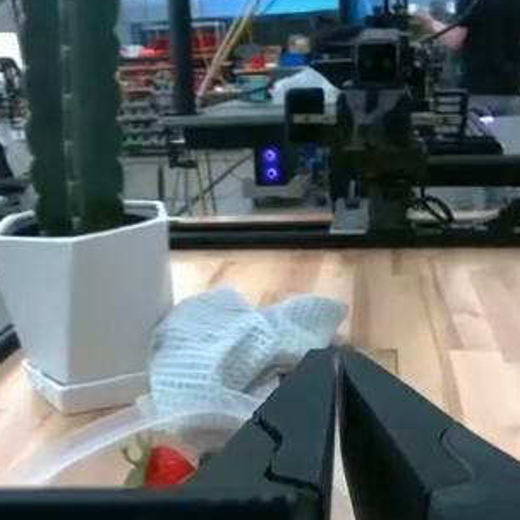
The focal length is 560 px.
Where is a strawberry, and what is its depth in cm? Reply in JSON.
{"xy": [163, 467], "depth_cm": 31.9}
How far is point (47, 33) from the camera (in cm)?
37.1
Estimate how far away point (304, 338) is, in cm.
44.0
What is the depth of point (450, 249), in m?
0.737
